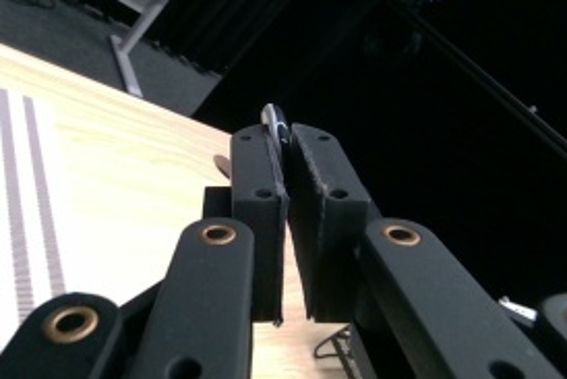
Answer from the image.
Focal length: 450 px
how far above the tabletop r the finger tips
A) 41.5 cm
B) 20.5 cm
B) 20.5 cm
